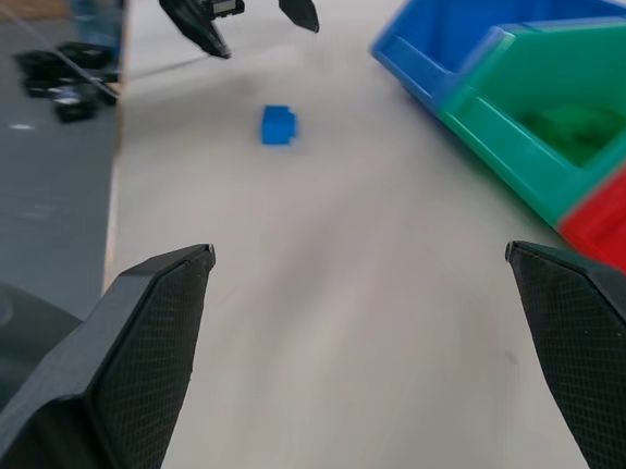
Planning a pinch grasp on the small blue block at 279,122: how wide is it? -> 2.3 centimetres.
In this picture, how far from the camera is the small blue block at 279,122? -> 29.4 centimetres.
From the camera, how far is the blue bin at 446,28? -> 36.7 centimetres.
